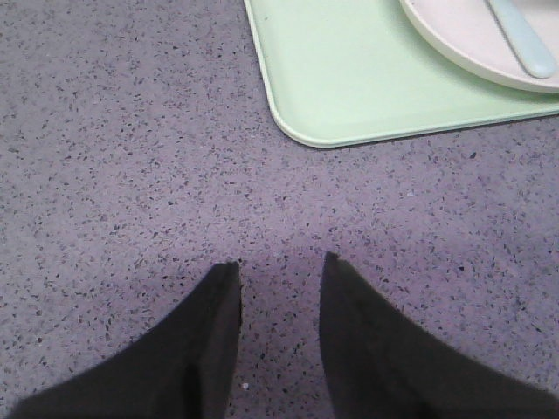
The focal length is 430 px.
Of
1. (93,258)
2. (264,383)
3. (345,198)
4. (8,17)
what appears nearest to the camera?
(264,383)

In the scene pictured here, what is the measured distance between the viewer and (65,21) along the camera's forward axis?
0.30 meters

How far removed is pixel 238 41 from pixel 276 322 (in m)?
0.20

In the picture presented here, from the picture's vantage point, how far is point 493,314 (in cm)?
23.5

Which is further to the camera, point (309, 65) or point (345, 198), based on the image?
point (309, 65)

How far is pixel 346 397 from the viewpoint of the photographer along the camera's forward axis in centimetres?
9.1

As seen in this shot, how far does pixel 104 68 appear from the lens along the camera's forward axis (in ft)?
0.94

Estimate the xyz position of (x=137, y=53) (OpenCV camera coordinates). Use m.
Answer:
(-0.098, -0.093, 0.295)

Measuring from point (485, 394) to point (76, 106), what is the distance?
0.28m

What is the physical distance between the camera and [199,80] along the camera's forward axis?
0.948 feet

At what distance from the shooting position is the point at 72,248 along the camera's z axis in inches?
9.21

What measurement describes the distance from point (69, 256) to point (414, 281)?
18.9cm

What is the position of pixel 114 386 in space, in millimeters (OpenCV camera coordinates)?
(-25, 29, 64)

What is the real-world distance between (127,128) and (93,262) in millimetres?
86

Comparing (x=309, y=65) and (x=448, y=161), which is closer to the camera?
(x=448, y=161)

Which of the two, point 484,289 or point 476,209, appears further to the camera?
point 476,209

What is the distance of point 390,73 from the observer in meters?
0.30

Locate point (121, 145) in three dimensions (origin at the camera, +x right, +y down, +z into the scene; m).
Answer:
(-0.097, -0.027, 0.263)

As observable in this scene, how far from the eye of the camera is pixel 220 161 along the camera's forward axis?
0.26 m

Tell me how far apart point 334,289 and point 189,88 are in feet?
0.71

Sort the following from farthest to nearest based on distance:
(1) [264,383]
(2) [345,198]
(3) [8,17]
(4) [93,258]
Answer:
1. (3) [8,17]
2. (2) [345,198]
3. (4) [93,258]
4. (1) [264,383]

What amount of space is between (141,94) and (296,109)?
4.01 inches

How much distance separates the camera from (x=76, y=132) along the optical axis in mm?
265
